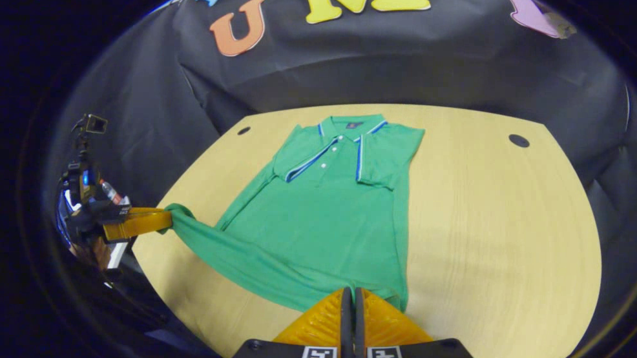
Q1. What's the camera's distance to the surface at (464, 82)? Reply in plain English.
A1. The surface at (464, 82) has a depth from the camera of 39.8 centimeters.

Q2. How far away from the viewer does the surface at (356, 112) sit? Reply in plain English.
A2. The picture puts the surface at (356, 112) at a depth of 58.3 centimeters.

Q3. At what distance from the camera does the surface at (311, 349) appear? Reply in plain English.
A3. The range from the camera to the surface at (311, 349) is 5.5 centimeters.

Q4. Is the surface at (374, 84) at less than 30 centimeters from the camera? Return a boolean.
A4. False

Q5. What's the distance to the surface at (360, 156) from the camera position? Reply in plain English.
A5. From where the picture was taken, the surface at (360, 156) is about 39.8 centimeters away.

Q6. What's the depth to the surface at (286, 236)? Reply in plain English.
A6. Relative to the camera, the surface at (286, 236) sits at a depth of 31.5 centimeters.

